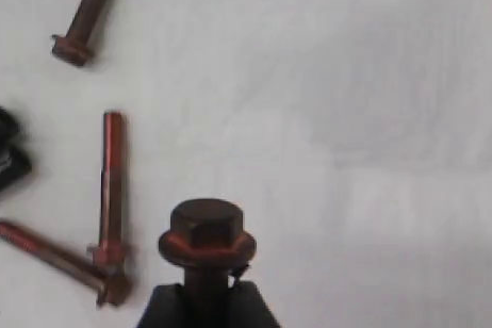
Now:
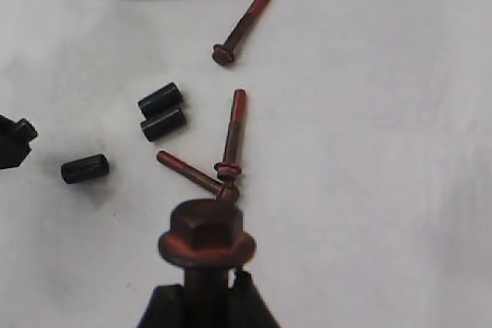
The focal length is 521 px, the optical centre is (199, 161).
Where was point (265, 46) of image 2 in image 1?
[141, 24]
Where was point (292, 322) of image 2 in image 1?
out of view
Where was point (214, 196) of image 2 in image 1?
[91, 284]
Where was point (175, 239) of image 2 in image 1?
on the gripper
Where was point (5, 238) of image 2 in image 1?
out of view
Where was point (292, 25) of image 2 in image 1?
out of view
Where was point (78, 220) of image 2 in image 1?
out of view
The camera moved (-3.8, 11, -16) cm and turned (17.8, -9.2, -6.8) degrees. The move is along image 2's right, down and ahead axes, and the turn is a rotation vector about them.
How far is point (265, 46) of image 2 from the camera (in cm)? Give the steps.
Same point in image 1: (141, 24)
Lens distortion: small
Without the rotation = (141, 24) rotated by (-17.8, 9.2, 6.8) degrees = (232, 188)
Shift in y = 188 - 46 = 142 px
Pixels from centre = 188 - 161 = 27 px
Depth = (focal length × move down - pixels from centre × move ahead) / shift = (521 × 11 - 27 × (-16)) / 142 = (5731 - (-432)) / 142 = 6163 / 142 = 43.4 cm
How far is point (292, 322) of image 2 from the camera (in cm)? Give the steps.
Same point in image 1: out of view, so can't triangulate
Estimated depth ≈ 35.4 cm
